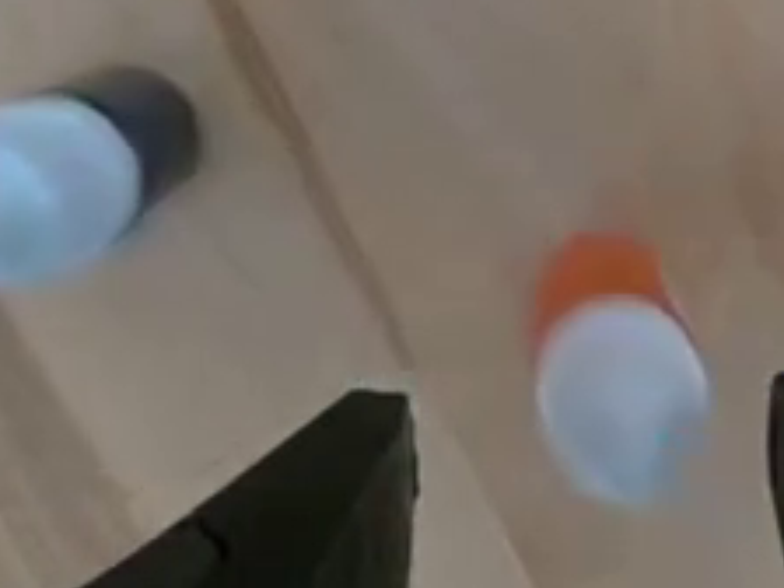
Q: Could a parallel gripper set to 4 centimetres close around the white cap at column 624, row 390? Reply YES or NO.
A: YES
